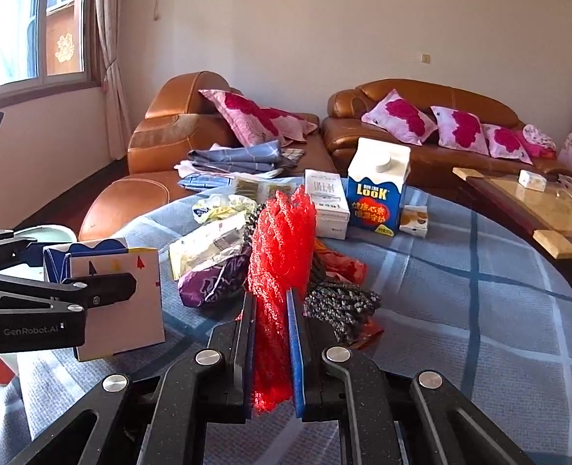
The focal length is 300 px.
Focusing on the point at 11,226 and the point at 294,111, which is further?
the point at 294,111

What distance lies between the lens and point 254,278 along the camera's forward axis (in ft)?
0.43

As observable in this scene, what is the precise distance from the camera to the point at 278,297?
0.398ft

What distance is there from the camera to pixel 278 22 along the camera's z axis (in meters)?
2.14

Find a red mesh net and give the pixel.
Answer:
(281, 245)

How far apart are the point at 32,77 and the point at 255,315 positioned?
2.33 m

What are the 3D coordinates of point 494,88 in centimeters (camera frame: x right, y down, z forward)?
(213.0, -140.4, 224.2)

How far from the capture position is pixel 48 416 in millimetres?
122

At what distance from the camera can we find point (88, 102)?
1.92 m

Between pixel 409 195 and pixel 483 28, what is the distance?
9.916ft

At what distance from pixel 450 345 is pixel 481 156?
7.004 ft

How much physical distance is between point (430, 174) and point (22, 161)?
2606 mm

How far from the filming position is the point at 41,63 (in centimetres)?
131.2

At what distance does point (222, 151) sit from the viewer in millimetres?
1150

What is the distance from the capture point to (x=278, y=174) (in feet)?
3.54

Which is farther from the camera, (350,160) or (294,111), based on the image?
(294,111)

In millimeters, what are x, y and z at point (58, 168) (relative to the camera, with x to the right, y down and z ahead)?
(-1644, -457, 1709)

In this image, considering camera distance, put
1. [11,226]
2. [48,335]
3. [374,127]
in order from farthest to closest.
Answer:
[374,127] > [11,226] > [48,335]
